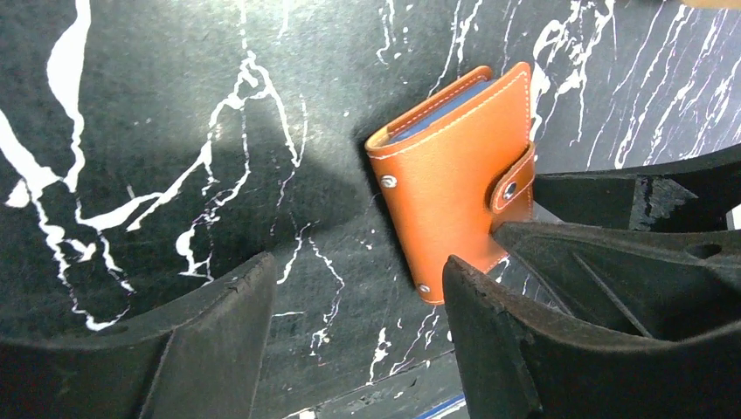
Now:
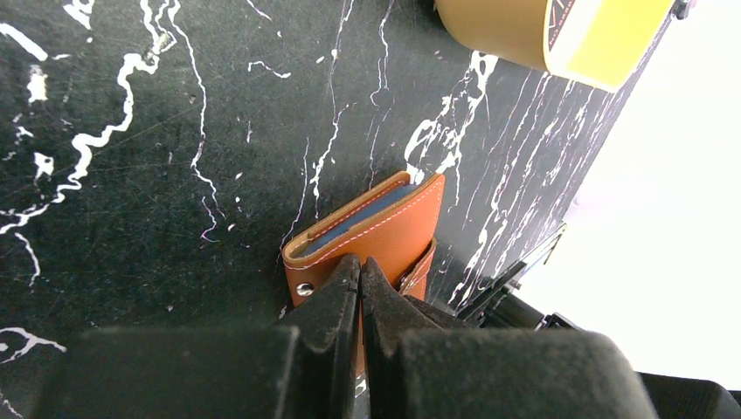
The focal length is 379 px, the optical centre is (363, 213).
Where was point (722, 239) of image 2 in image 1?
out of view
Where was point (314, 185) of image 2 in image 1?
[458, 46]
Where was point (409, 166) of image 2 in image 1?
[537, 66]
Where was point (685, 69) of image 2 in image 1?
out of view
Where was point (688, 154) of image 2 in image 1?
out of view
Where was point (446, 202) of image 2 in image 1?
[565, 134]
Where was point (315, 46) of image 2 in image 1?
out of view
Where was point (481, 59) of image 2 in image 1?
out of view
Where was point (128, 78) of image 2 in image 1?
out of view
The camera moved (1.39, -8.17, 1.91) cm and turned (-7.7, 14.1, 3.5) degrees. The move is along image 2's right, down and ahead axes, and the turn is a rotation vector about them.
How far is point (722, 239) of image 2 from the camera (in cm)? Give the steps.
Match in image 1: out of view, so can't triangulate
Estimated depth ≈ 53.3 cm
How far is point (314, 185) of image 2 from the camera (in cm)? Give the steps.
Match in image 1: (458, 46)
Lens distortion: small
Without the rotation = (458, 46) rotated by (7.7, -14.1, -3.5) degrees = (354, -16)
Parallax in y = -16 - 185 = -201 px
Pixels from centre = -16 - 213 = -229 px
Depth = (focal length × move down - pixels from centre × move ahead) / parallax = (379 × (-8.17) - (-229) × 1.91) / (-201) = (-3096.43 - (-437.39)) / (-201) = -2659.04 / (-201) = 13.2 cm
